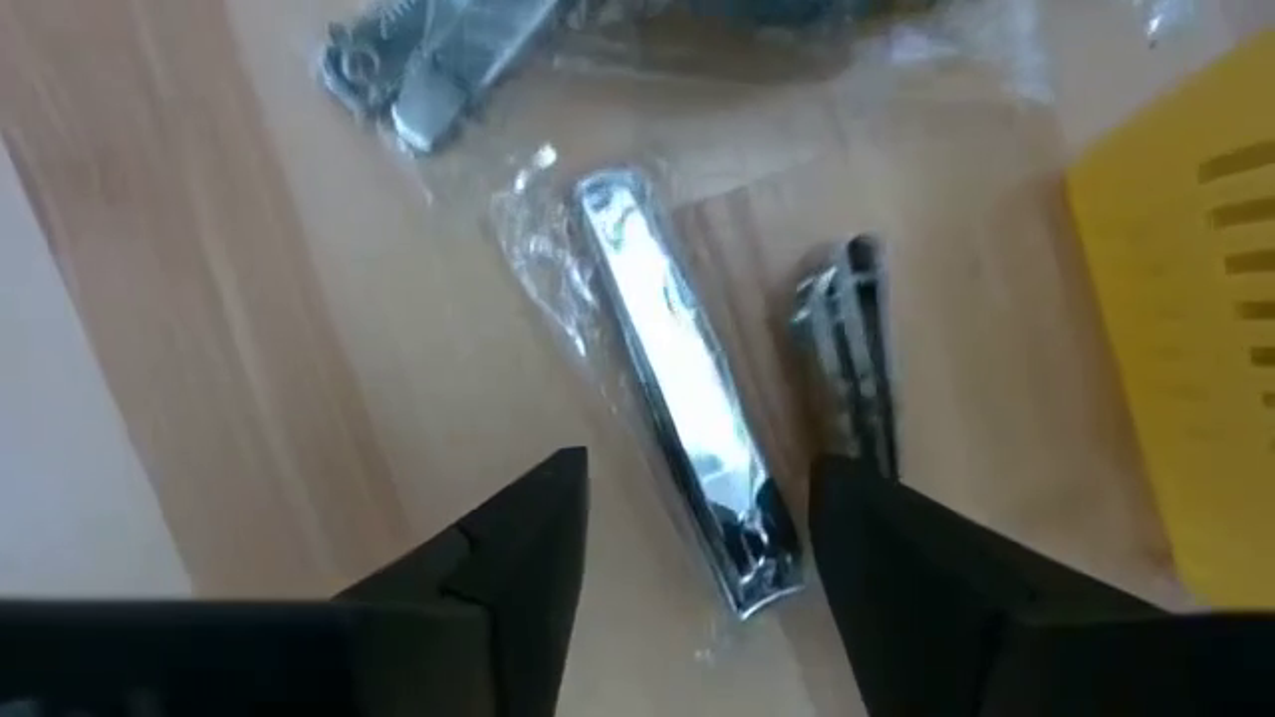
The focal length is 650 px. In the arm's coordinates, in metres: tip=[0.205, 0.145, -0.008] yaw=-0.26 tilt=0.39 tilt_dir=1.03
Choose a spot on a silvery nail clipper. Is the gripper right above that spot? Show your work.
Silvery nail clipper: at (674, 377)
Spot straight below the gripper: (699, 469)
Offset right in the image: about -0.005 m
Offset up in the image: about 0.016 m
Image right, in the arm's axes = (cos(yaw), sin(yaw)) = (cos(-0.26), sin(-0.26)) = (0.966, -0.257)
Image up, in the arm's axes = (-sin(yaw), cos(yaw)) = (0.257, 0.966)
Move = offset right * image right + offset up * image up = -0.005 * (0.966, -0.257) + 0.016 * (0.257, 0.966) = (-0.001, 0.017) m
New position = tip + move = (0.205, 0.145) + (-0.001, 0.017) = (0.204, 0.162) m
Length of the move = sqrt((-0.001)^2 + 0.017^2) = 0.017 m
Lined up (within 0.02 m)? 0.017 < 0.02, so yes
